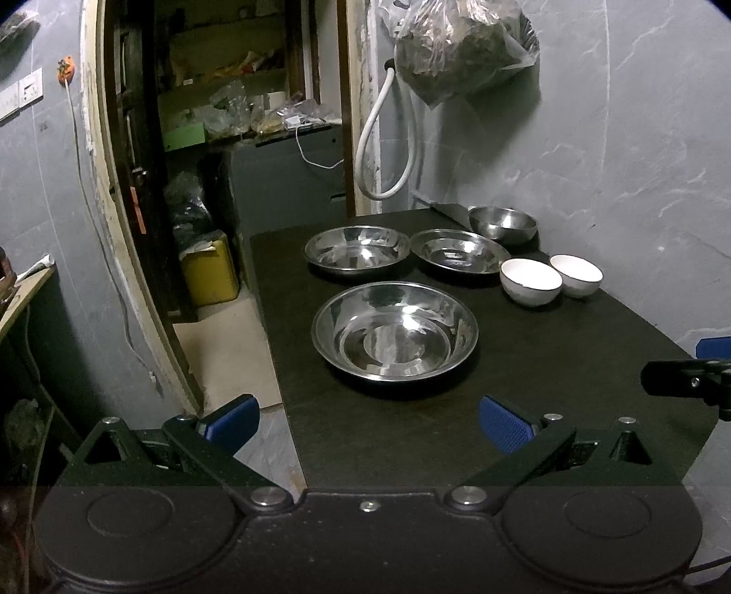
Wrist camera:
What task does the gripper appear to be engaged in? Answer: Apparently handling or sorting dishware
What's the distance to the large steel plate located at <394, 331> from the camera position? Answer: approx. 14.0 in
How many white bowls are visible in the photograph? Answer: There are two white bowls.
From where this photo was taken, how far away is pixel <509, 326>? Answer: approx. 14.7 in
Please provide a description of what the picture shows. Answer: A black gripper with blue pads faces a dark table holding shiny metal dishes and white bowls, beside a grey marbled wall and an open doorway leading to a cluttered room.
